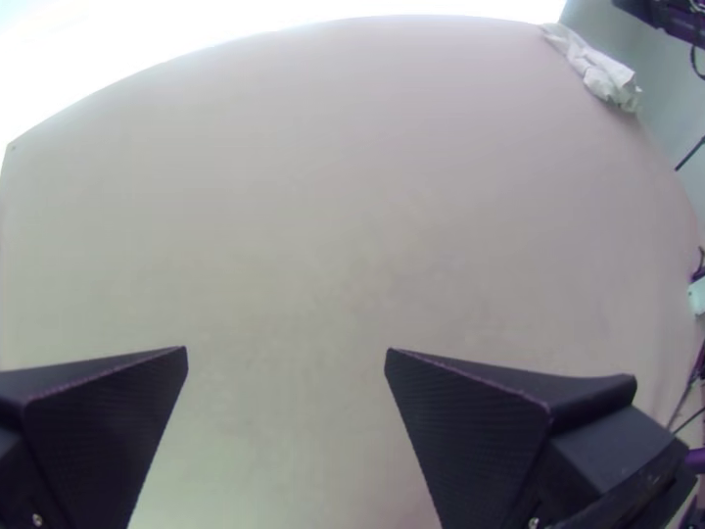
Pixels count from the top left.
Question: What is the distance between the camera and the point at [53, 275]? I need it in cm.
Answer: 23.9 cm

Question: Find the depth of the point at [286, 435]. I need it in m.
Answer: 0.219 m

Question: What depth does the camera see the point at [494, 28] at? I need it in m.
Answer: 0.574 m

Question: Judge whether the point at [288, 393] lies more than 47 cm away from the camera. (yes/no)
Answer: No

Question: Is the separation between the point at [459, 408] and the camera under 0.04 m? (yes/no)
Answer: No

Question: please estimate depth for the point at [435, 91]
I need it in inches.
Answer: 16.1 in

